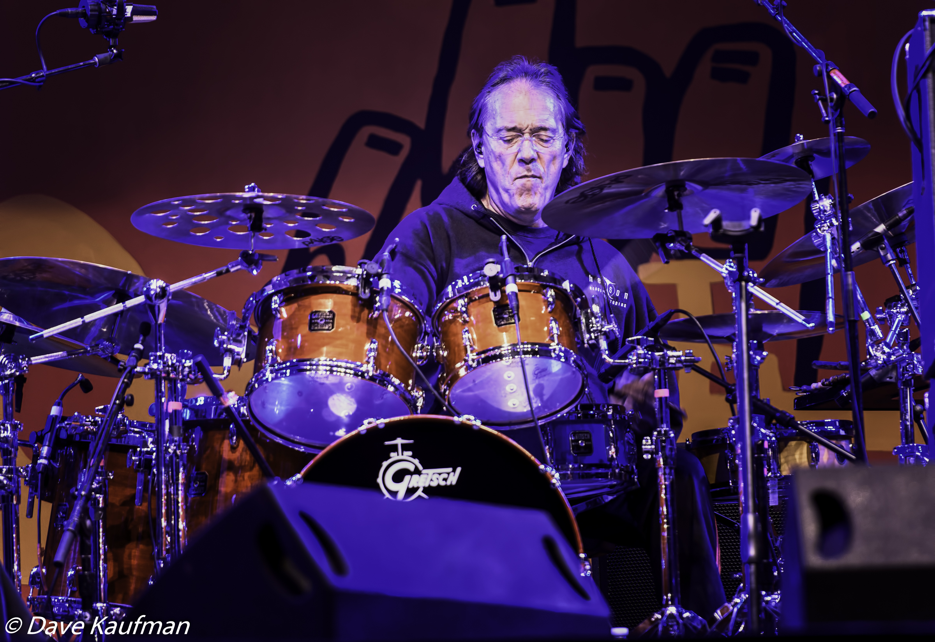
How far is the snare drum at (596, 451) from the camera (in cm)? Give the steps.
Opposite edges: (579, 404), (613, 497)
True size parallel to the image plane ≈ 31.6 cm
Size in the image = √((613 − 579)² + (497 − 404)²) = 99 px
Focal length ≈ 1810 px
Distance from the camera = focal length × true size / size in the image = 1810 × 31.6 / 99 = 577.7 cm
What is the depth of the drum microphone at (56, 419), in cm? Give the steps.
Opposite edges: (88, 379), (36, 470)
True size parallel to the image plane ≈ 40.5 cm
Size in the image = √((88 − 36)² + (470 − 379)²) = 105 px
Distance from the camera = focal length × true size / size in the image = 1810 × 40.5 / 105 = 698.1 cm
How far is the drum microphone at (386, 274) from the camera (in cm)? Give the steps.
Opposite edges: (391, 244), (381, 312)
True size parallel to the image plane ≈ 22.3 cm
Size in the image = √((391 − 381)² + (312 − 244)²) = 69 px
Distance from the camera = focal length × true size / size in the image = 1810 × 22.3 / 69 = 585.0 cm
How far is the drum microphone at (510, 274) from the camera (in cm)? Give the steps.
Opposite edges: (503, 235), (514, 322)
True size parallel to the image plane ≈ 27.5 cm
Size in the image = √((514 − 503)² + (322 − 235)²) = 88 px
Distance from the camera = focal length × true size / size in the image = 1810 × 27.5 / 88 = 565.6 cm
